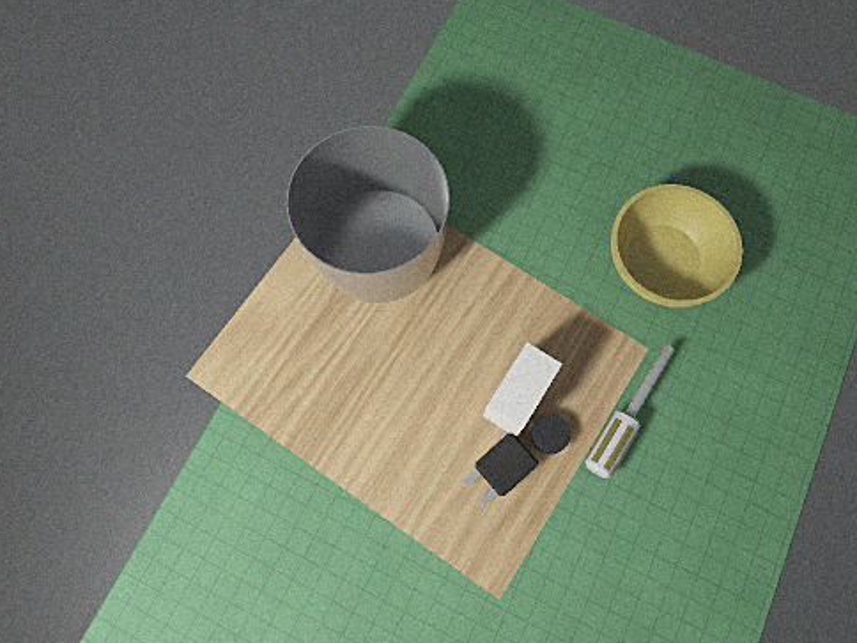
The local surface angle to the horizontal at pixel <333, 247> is 0°.
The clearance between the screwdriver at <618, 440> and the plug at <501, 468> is 43mm.
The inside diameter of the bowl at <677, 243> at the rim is 111mm.
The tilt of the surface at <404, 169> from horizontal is 85°.
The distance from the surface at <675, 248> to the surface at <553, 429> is 220mm.
